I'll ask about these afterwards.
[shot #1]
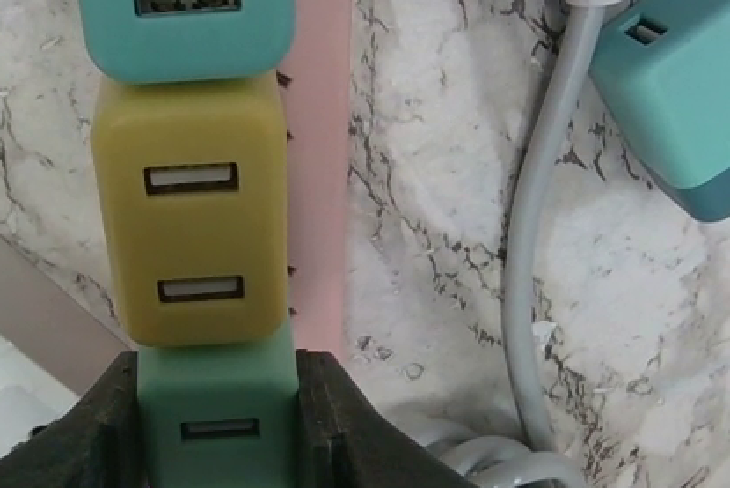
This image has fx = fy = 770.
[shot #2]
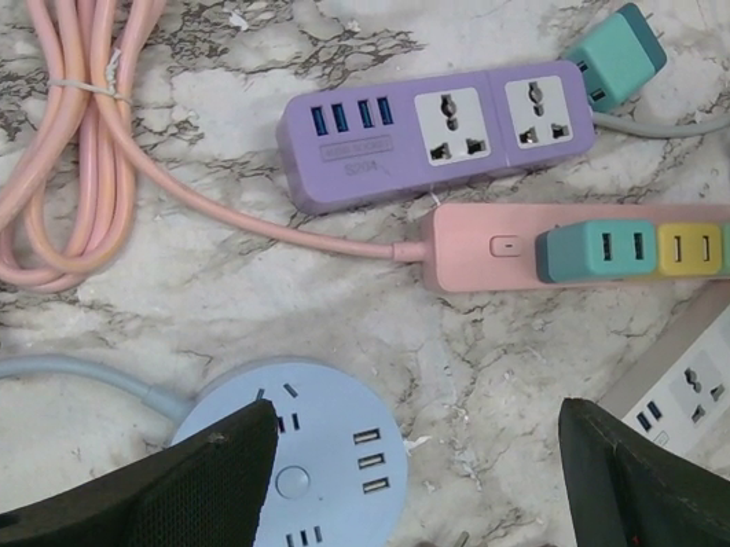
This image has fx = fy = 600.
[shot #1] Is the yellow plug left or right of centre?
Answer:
left
